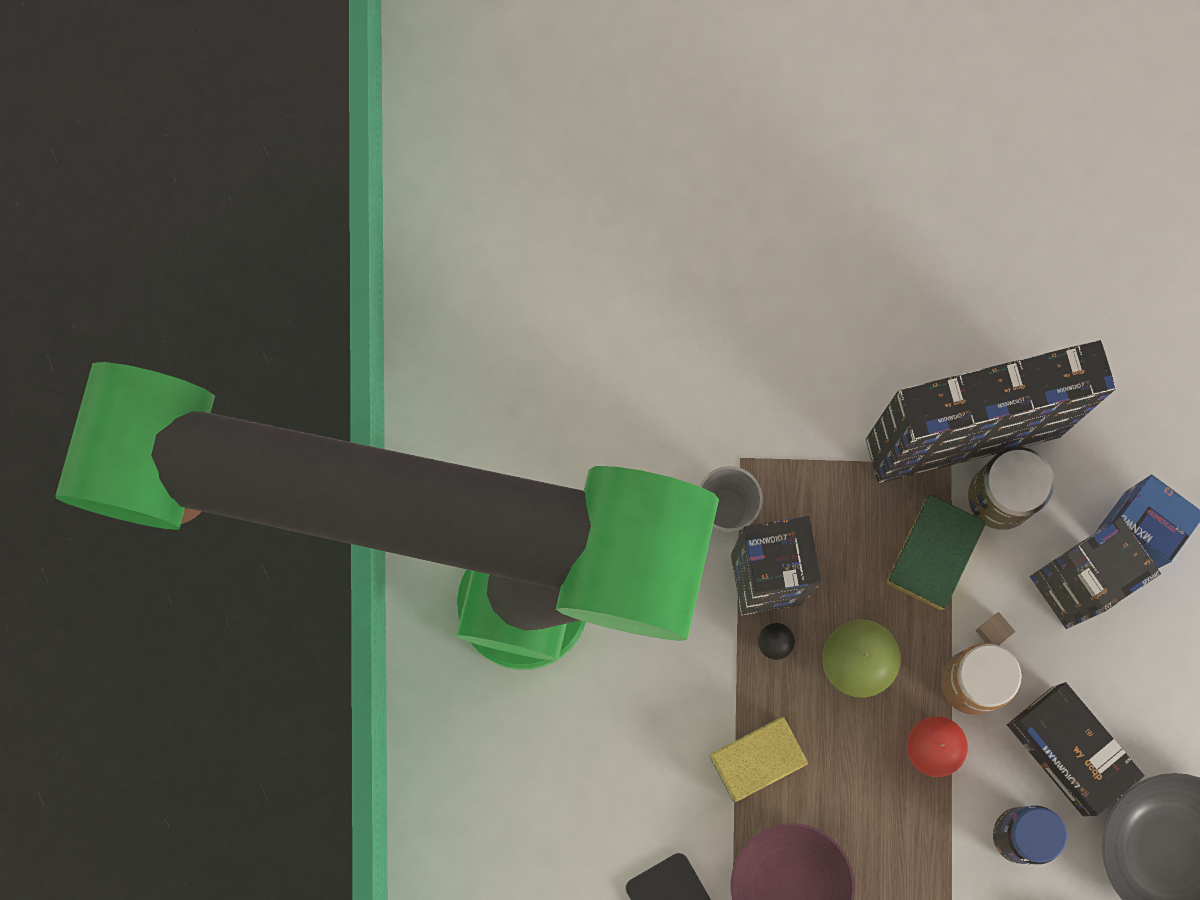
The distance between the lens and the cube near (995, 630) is 234 centimetres.
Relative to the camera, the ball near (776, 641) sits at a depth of 232 centimetres.
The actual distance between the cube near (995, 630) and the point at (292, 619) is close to 132 centimetres.
